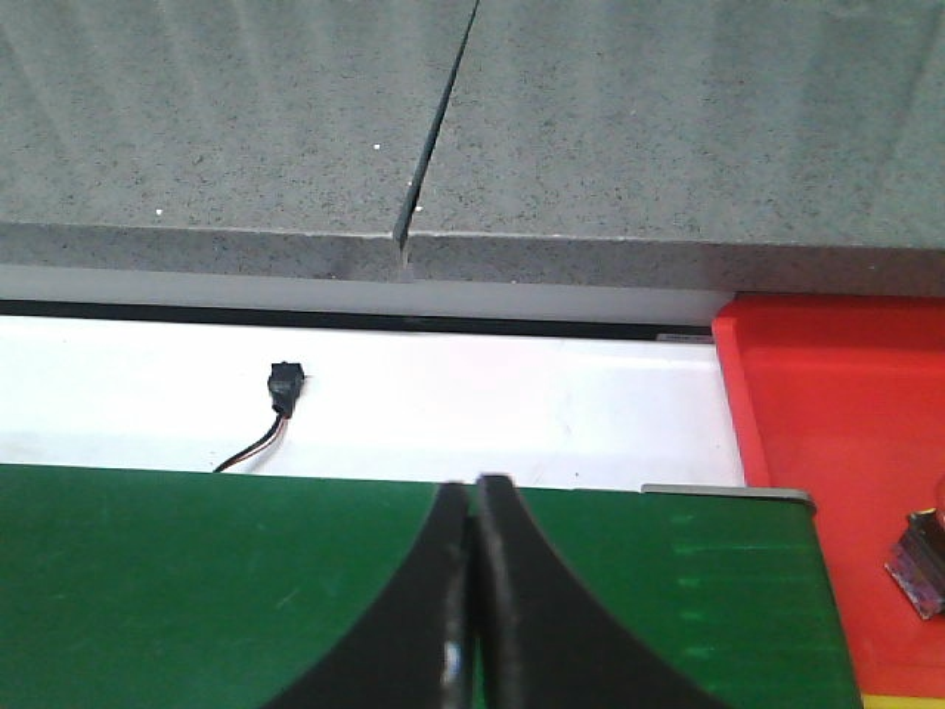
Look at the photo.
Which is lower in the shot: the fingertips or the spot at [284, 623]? The spot at [284, 623].
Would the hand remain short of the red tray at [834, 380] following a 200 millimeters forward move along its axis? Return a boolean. True
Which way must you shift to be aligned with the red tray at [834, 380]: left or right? Right.
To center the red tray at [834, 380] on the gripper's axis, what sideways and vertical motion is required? Right: 236 millimeters and down: 125 millimeters.
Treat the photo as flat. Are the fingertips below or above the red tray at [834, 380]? Below.
